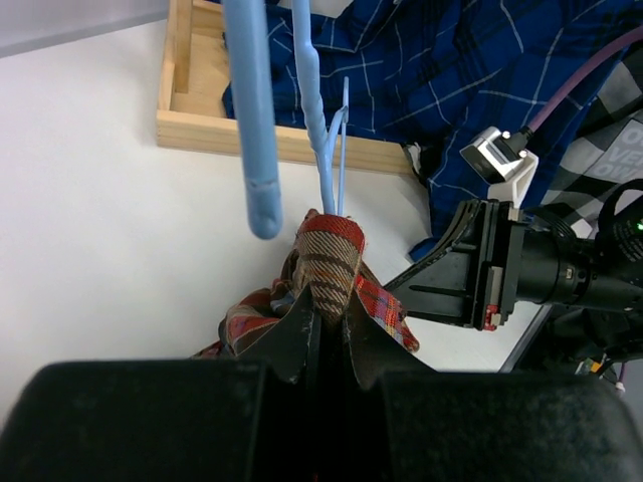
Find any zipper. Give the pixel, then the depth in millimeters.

Not found

Where in the image can you see any shirt?

column 333, row 256

Which has the larger depth value, the spot at column 617, row 322 or the spot at column 493, row 159?

spot at column 617, row 322

